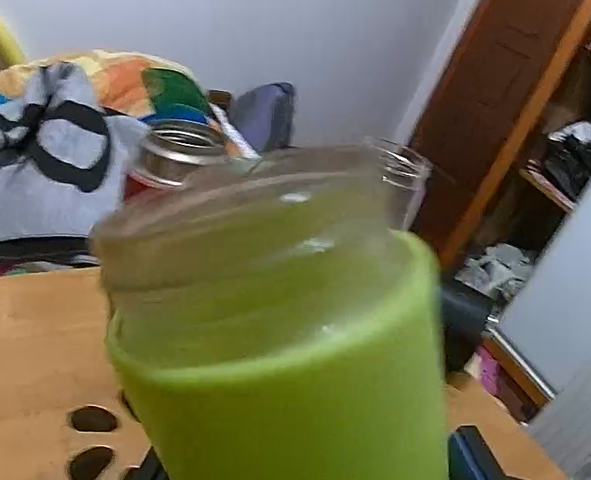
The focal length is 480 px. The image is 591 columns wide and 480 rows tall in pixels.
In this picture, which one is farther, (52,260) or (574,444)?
(574,444)

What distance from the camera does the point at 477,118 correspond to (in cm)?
225.5

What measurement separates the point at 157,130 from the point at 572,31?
1.468 m

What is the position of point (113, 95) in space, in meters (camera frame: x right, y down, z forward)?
(-0.347, -0.285, 0.837)

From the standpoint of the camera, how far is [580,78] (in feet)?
4.388

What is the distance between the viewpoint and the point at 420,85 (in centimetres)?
250.2

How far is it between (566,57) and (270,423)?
5.143 feet

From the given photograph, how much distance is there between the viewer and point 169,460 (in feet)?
0.235

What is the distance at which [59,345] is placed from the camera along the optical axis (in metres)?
0.253

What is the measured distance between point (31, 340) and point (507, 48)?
2.429 meters

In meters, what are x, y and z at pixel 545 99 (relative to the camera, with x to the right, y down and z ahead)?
(0.771, -0.474, 1.307)

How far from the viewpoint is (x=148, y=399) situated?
0.065 metres

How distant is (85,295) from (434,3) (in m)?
2.429

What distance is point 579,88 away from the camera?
1369mm

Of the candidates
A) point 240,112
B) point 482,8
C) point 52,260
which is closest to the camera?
point 52,260

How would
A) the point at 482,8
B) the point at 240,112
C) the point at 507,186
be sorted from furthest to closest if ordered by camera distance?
the point at 482,8, the point at 240,112, the point at 507,186

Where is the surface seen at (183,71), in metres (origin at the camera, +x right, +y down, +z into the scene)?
(-0.241, -0.367, 0.955)

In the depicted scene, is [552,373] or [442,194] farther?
[442,194]

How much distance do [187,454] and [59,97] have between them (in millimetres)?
589

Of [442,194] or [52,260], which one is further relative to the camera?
[442,194]

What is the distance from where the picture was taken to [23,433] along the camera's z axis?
7.61 inches

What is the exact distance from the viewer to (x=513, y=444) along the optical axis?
298 millimetres

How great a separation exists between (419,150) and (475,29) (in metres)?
0.762
